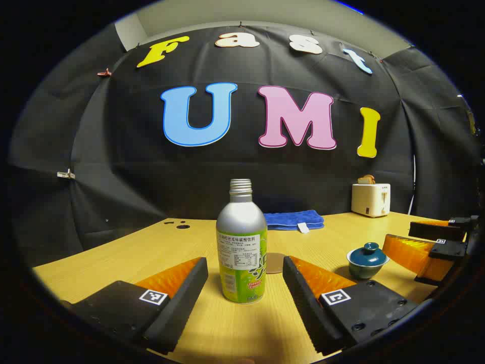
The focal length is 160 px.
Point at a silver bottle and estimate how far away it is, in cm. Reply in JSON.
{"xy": [242, 242], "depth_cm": 16.4}
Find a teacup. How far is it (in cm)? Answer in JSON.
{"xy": [367, 259], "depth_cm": 16.8}
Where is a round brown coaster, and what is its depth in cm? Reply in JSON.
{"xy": [275, 263], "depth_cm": 29.9}
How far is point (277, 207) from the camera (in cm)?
67.8
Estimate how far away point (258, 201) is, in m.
0.67
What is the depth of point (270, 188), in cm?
65.6
